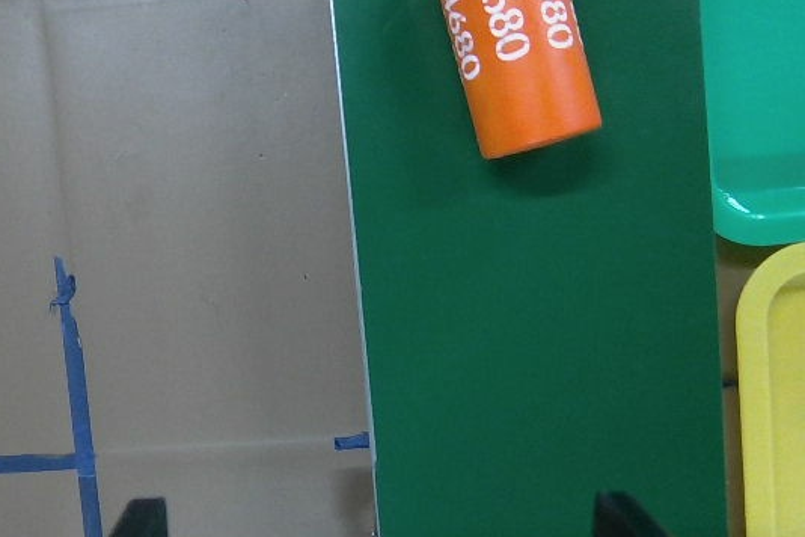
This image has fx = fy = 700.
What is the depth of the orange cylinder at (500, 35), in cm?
25.2
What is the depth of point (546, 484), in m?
0.297
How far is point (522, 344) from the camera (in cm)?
29.3
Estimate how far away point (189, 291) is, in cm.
37.3
